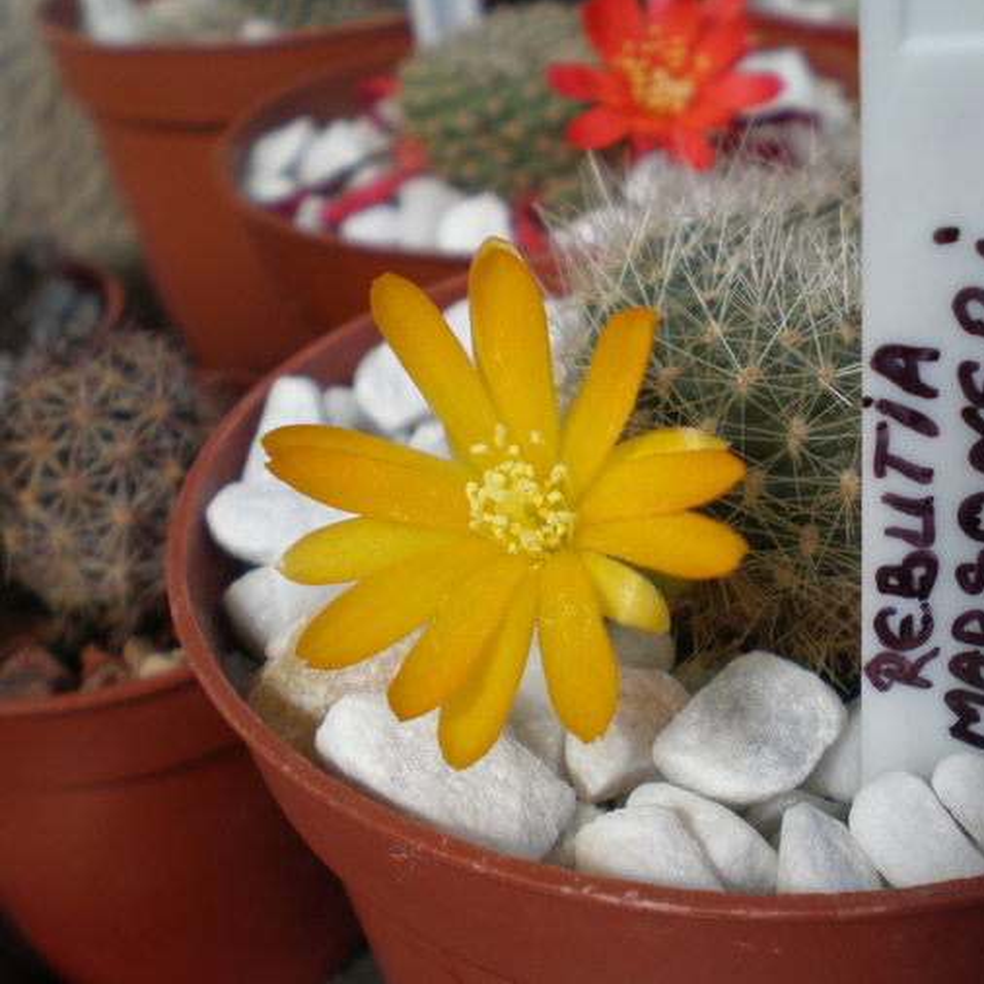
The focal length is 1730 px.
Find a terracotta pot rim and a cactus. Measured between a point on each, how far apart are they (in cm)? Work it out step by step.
Terracotta pot rim: at (197, 47), depth ≈ 26.7 cm
Cactus: at (769, 386), depth ≈ 13.7 cm
Gap across the image ≈ 10.0 cm
Depth gap = 26.7 - 13.7 = 13.0 cm
Distance = √(gap across the image² + depth gap²) = √(10.0² + 13.0²) = 16.4 cm
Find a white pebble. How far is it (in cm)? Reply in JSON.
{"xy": [438, 788], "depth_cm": 13.2}
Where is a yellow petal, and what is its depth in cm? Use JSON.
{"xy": [514, 349], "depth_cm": 12.9}
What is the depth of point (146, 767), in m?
0.155
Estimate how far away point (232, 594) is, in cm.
15.2
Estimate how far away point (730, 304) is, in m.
0.142
